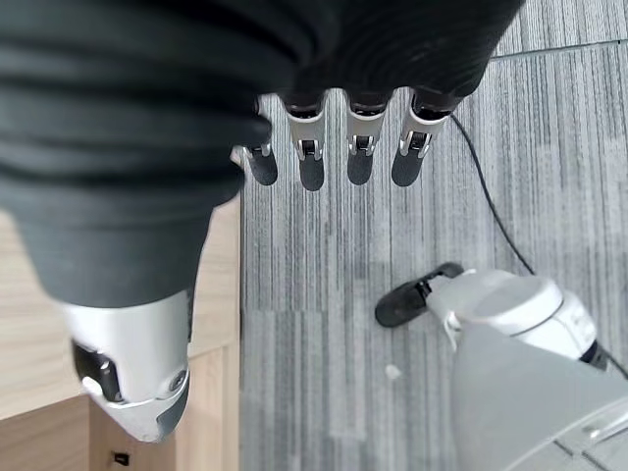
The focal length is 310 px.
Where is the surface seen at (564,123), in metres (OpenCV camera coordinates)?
(0.476, -0.228, 0.552)

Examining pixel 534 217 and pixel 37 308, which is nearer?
pixel 37 308

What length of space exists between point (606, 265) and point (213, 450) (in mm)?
814

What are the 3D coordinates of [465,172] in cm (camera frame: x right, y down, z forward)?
(31.9, -14.9, 59.4)

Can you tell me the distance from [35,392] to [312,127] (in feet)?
1.130

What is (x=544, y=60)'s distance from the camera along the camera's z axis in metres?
0.564

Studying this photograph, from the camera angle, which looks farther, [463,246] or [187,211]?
[463,246]

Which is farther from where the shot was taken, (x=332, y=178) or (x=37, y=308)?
(x=332, y=178)

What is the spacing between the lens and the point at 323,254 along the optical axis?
2.174 feet

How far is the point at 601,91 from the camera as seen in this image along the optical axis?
1.761 feet

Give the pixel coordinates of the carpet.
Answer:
(324, 295)

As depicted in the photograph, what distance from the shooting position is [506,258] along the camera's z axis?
56.9 cm

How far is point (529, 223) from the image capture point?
56.1 centimetres

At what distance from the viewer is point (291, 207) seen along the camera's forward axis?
686 mm

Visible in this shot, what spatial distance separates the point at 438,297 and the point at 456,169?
30.7 centimetres

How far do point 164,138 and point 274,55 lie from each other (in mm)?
25

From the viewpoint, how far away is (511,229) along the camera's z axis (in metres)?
0.569

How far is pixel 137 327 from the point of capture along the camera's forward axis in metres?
0.067
